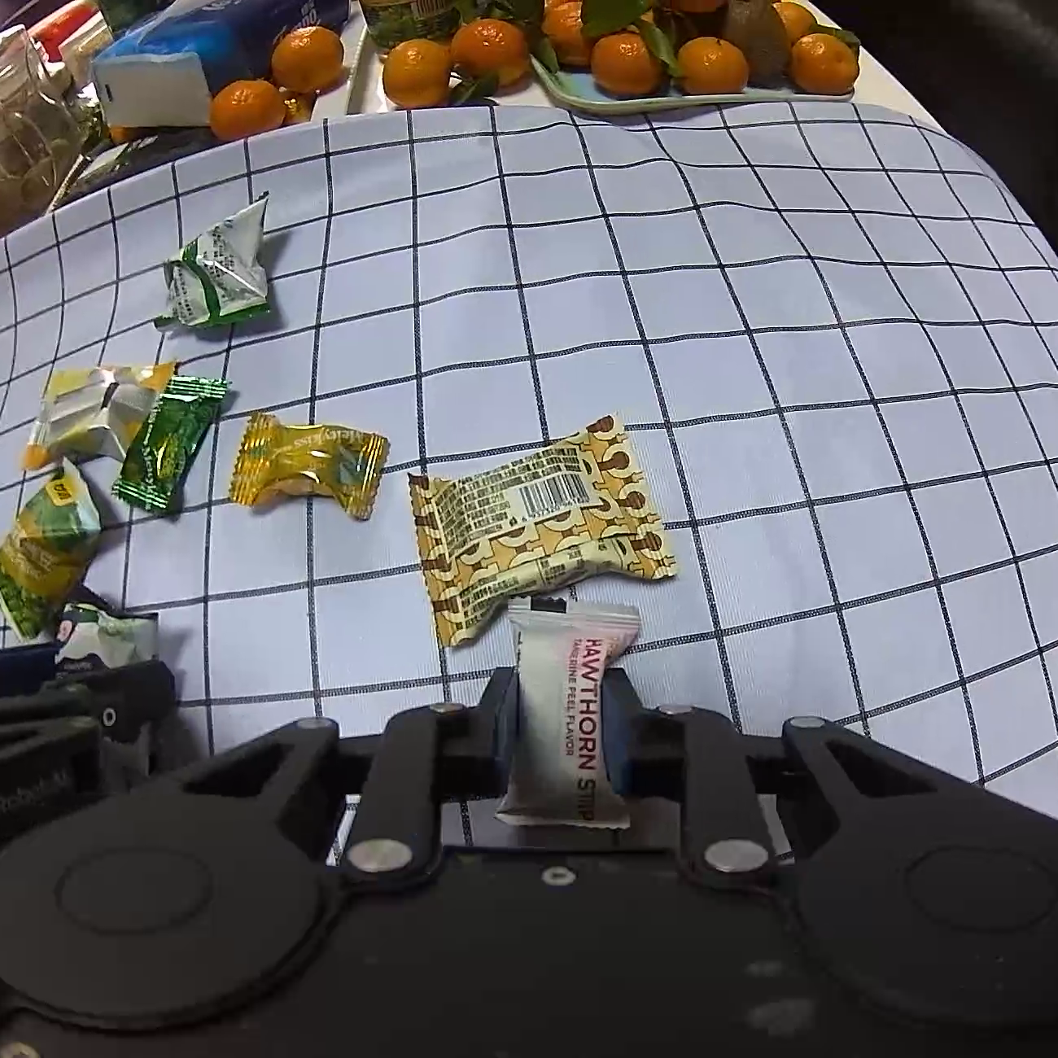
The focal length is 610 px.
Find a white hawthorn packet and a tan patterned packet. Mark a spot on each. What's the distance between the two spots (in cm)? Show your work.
White hawthorn packet: pixel (557, 784), depth ≈ 12.9 cm
Tan patterned packet: pixel (567, 512), depth ≈ 17.2 cm
Offset across the image ≈ 6.3 cm
Depth offset = 17.2 - 12.9 = 4.3 cm
Straight-line distance = √(offset across the image² + depth offset²) = √(6.3² + 4.3²) = 7.6 cm
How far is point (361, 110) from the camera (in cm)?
26.9
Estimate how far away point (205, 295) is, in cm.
20.8
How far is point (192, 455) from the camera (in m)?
0.203
